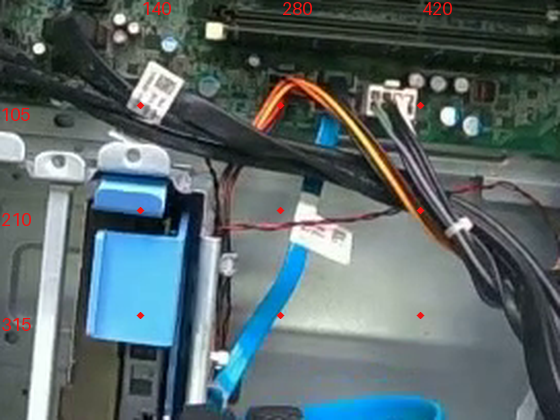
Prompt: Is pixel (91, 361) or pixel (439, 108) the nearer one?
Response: Pixel (91, 361)

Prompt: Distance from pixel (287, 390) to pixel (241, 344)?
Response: 0.083 meters

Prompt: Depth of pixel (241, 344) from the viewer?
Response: 0.286 meters

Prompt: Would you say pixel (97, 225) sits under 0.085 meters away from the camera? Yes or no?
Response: No

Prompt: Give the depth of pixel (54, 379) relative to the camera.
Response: 0.203 meters

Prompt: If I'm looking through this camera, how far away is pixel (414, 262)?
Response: 0.363 meters

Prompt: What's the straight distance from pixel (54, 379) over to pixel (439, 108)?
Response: 0.198 meters

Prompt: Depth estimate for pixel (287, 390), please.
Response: 0.362 meters

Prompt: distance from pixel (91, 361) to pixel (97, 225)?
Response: 0.034 meters

